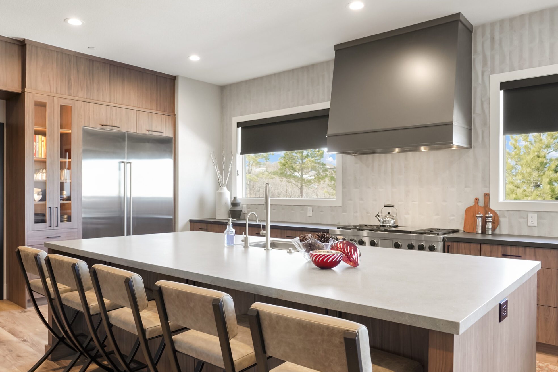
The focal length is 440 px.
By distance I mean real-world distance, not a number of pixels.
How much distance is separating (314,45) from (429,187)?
184cm

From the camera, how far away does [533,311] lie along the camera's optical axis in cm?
216

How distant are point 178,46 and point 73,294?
2913 millimetres

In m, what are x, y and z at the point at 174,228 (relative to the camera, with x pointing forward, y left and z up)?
(5.66, 1.37, -0.56)

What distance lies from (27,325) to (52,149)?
1.77 meters

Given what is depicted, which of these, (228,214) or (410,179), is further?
(228,214)

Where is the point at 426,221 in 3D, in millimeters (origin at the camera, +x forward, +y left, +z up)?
(4293, -1424, -343)

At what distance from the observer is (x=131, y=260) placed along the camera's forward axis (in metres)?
2.22

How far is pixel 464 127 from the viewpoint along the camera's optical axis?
12.6 feet

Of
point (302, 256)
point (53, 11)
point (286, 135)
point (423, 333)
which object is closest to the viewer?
point (423, 333)

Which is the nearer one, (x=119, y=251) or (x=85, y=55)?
(x=119, y=251)

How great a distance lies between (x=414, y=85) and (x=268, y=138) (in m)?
2.25

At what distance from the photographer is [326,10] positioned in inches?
143

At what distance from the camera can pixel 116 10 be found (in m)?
3.59

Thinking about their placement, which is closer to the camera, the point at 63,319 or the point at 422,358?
the point at 422,358

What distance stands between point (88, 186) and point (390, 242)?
323 cm

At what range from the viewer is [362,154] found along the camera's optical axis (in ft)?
15.3

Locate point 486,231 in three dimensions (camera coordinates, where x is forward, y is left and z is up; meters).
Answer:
(3.82, -1.78, -0.39)

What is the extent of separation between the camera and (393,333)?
1662 millimetres

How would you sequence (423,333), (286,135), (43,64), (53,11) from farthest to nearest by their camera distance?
(286,135)
(43,64)
(53,11)
(423,333)

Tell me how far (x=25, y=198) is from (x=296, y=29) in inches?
123

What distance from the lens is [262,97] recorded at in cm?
574

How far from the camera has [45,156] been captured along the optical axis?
14.4 feet
